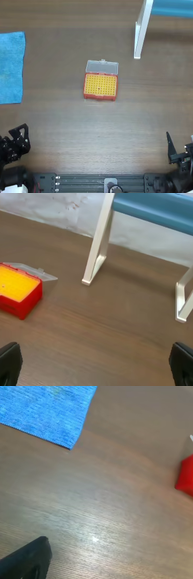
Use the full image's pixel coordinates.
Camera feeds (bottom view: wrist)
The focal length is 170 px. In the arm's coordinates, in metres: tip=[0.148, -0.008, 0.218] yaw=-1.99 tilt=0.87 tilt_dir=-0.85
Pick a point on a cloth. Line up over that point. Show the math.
Cloth: at (46, 410)
Where the gripper would land: (71, 538)
Error right in the picture ≈ -0.074 m
Error up in the picture ≈ 0.231 m
Picture right, in the arm's axes = (cos(yaw), sin(yaw)) = (cos(-1.99), sin(-1.99)) = (-0.407, -0.913)
Picture up, in the arm's axes = (-sin(yaw), cos(yaw)) = (0.913, -0.407)
Move = error right · picture right + error up · picture up = -0.074 · (-0.407, -0.913) + 0.231 · (0.913, -0.407) = (0.241, -0.026) m
Target = tip + move = (0.148, -0.008) + (0.241, -0.026) = (0.389, -0.034) m
Distance to move = √(0.241² + (-0.026)²) = 0.242 m
Lined up before moving (within 0.02 m)? 0.242 ≥ 0.02, so no
